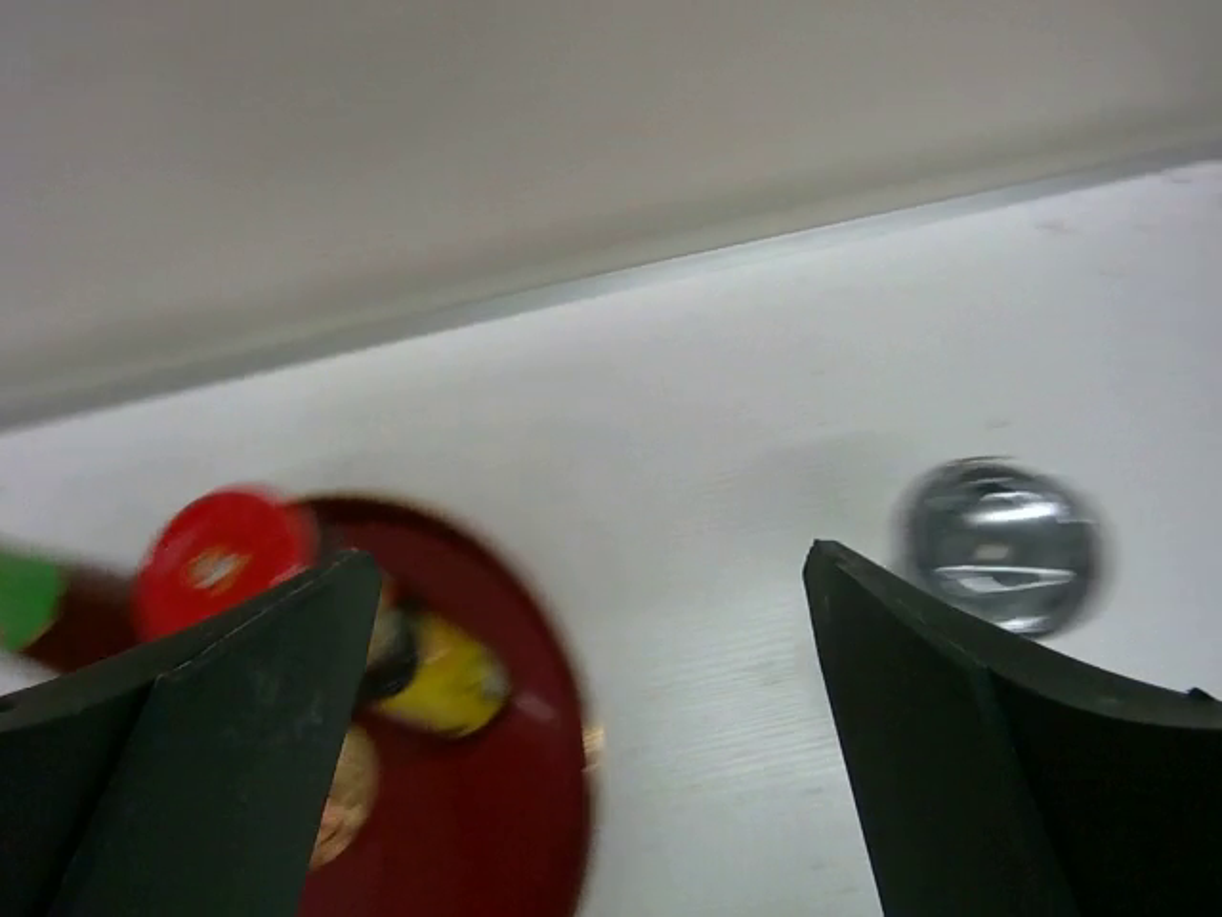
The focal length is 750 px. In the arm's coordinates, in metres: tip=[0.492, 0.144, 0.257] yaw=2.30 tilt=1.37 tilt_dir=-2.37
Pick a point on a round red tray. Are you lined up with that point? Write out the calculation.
Round red tray: pixel (478, 831)
Where the gripper would land, going straight down: (694, 735)
Gap right in the image ≈ -0.100 m
Gap up in the image ≈ -0.040 m
Image right, in the arm's axes = (cos(yaw), sin(yaw)) = (cos(2.30), sin(2.30)) = (-0.666, 0.746)
Image up, in the arm's axes = (-sin(yaw), cos(yaw)) = (-0.746, -0.666)
Move = gap right × image right + gap up × image up = -0.100 × (-0.666, 0.746) + (-0.040) × (-0.746, -0.666) = (0.096, -0.048) m
New position = tip + move = (0.492, 0.144) + (0.096, -0.048) = (0.588, 0.096) m
Length of the move = √(0.096² + (-0.048)²) = 0.107 m
Lined up (within 0.02 m)? 0.107 ≥ 0.02, so no
